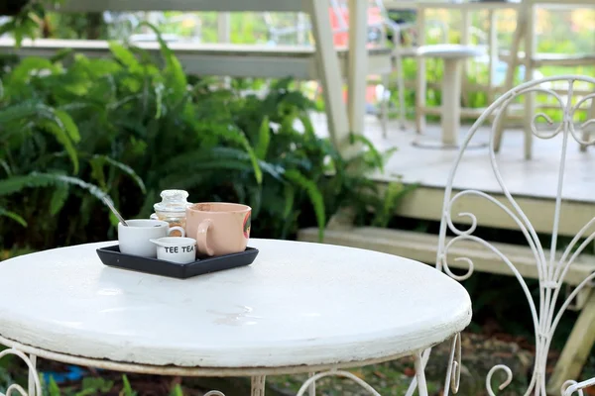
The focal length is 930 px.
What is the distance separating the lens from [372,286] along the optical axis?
53.1 inches

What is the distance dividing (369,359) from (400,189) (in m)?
2.37

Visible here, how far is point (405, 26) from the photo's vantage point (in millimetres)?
6832

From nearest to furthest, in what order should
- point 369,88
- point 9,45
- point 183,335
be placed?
point 183,335 → point 9,45 → point 369,88

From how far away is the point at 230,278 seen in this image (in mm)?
1368

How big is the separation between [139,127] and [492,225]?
1.29m

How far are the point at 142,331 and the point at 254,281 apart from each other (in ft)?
0.94

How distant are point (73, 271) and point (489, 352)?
1.98 meters

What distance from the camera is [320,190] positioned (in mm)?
3551

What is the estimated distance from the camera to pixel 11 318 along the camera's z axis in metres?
1.16

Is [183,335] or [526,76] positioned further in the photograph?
[526,76]

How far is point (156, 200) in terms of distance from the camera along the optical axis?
3.08 metres

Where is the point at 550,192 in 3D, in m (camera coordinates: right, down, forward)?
(0.90, -0.02, 3.31)

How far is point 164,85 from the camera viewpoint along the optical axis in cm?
336

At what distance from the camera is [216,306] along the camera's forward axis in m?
1.21

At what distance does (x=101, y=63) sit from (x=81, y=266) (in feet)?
7.08

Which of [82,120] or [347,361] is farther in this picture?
[82,120]

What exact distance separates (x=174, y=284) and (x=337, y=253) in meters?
0.36

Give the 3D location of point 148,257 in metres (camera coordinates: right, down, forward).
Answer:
(-0.22, 0.09, 1.37)

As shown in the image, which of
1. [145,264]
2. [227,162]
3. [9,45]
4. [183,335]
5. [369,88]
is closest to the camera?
[183,335]

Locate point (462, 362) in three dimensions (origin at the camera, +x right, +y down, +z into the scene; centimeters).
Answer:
(53, 53, 297)

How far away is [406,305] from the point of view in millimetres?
1248

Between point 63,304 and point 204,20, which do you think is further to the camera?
point 204,20
